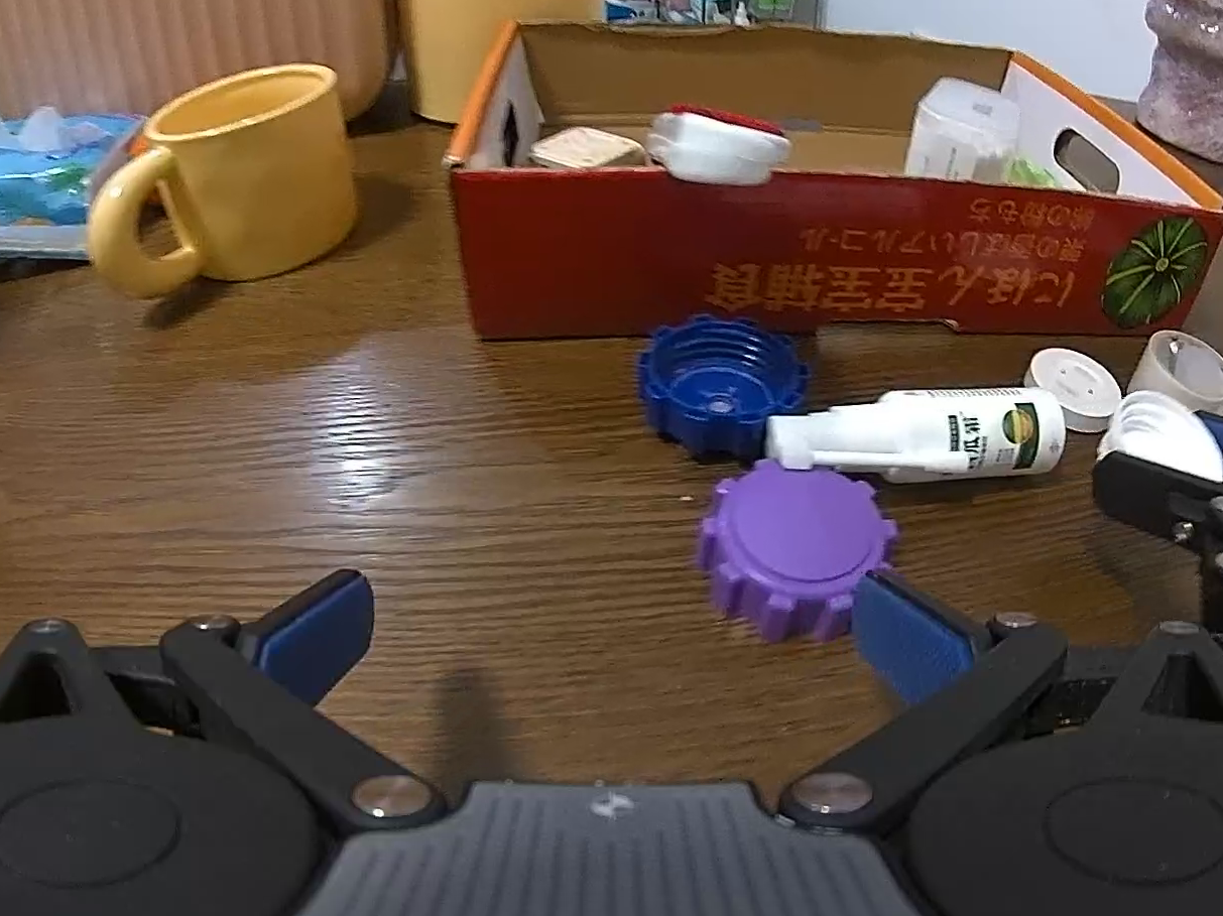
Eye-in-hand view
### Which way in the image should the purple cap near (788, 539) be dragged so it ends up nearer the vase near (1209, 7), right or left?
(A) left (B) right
(B)

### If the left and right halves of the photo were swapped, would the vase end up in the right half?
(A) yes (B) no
(B)

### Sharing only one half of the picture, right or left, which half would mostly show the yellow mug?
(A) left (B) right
(A)

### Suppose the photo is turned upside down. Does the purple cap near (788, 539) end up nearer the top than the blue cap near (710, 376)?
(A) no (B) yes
(B)

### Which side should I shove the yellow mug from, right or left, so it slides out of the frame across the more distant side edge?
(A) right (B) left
(B)

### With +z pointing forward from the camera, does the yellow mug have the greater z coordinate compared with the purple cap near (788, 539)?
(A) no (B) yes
(B)

